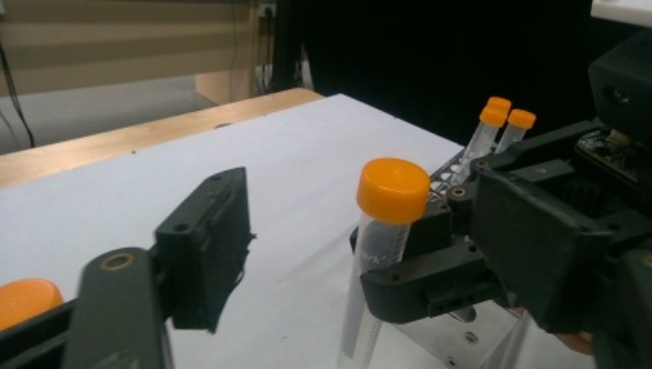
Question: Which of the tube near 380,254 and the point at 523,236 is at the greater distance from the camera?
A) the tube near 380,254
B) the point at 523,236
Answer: A

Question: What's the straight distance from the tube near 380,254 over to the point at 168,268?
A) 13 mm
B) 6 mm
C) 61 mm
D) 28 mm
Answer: C

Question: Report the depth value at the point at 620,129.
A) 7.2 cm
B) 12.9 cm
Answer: B

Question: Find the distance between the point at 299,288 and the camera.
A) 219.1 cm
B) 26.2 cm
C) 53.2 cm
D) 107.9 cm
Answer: B

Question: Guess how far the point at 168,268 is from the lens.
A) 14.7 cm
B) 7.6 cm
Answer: B

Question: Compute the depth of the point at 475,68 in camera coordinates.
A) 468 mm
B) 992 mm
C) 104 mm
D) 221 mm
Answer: B

